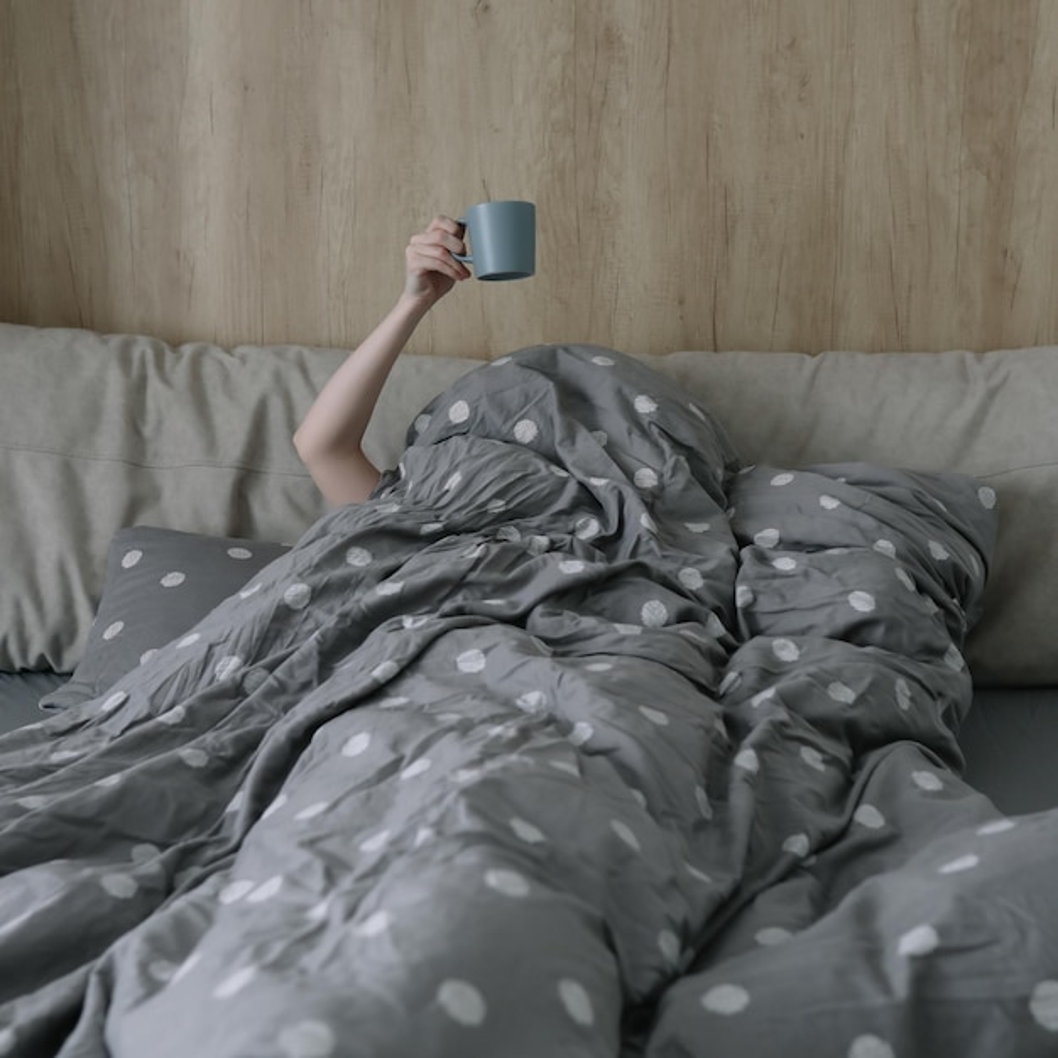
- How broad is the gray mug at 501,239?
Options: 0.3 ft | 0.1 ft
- 0.3 ft
